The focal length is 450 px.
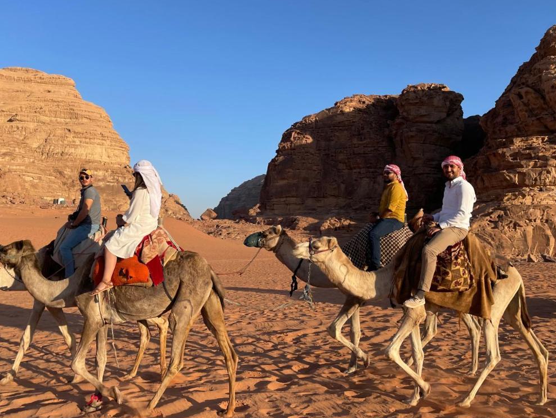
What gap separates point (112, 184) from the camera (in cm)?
6991

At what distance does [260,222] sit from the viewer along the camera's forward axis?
50821mm

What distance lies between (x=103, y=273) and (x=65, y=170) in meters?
68.5

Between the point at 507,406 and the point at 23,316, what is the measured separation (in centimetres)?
1001

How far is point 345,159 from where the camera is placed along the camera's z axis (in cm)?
5501

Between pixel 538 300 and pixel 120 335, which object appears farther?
pixel 538 300

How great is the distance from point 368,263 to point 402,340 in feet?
4.51

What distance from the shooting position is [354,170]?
5450 cm

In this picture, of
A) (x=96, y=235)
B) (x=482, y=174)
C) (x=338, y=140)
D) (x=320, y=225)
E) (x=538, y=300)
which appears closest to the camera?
(x=96, y=235)

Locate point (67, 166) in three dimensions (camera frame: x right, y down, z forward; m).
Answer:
(-32.09, -6.45, 67.22)

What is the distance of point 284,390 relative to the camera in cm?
521

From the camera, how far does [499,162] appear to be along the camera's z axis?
3406 cm

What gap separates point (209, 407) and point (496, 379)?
3.54 meters

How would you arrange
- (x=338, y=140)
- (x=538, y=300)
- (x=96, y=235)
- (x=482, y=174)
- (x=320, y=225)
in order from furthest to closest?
(x=338, y=140)
(x=320, y=225)
(x=482, y=174)
(x=538, y=300)
(x=96, y=235)

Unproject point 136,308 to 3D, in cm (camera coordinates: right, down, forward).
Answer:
(-150, 106, 472)

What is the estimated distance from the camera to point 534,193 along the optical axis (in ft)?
101

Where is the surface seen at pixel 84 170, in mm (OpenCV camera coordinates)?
(-2655, -525, 6042)

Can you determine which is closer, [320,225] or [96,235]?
[96,235]

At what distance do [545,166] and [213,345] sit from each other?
102 feet

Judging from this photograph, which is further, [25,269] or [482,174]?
[482,174]

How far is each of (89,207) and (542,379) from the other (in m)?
5.74

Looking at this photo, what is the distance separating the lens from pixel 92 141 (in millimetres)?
73312

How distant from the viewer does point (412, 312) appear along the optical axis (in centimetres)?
485
